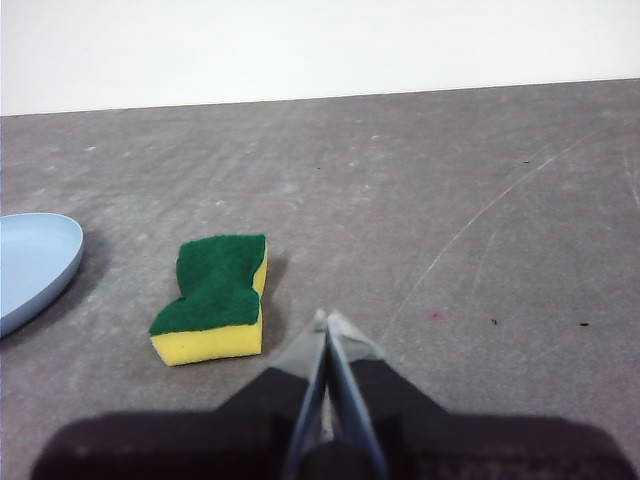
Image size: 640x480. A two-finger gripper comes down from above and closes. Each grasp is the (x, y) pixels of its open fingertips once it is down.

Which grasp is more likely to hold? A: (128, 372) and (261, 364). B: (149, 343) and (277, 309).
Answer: B

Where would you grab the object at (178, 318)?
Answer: [[165, 299], [275, 292]]

